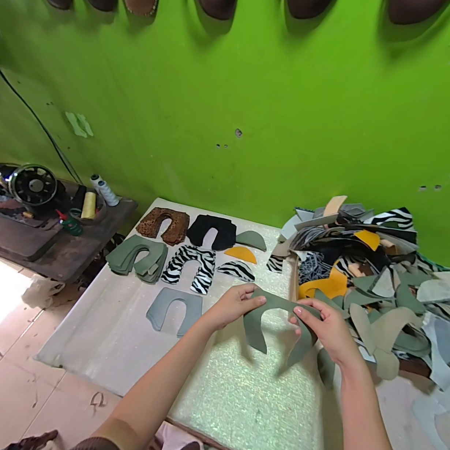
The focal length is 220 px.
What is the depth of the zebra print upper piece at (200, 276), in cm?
69.8
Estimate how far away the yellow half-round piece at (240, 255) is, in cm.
72.8
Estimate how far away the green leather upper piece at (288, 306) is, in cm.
40.4
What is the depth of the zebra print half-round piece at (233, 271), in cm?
68.9
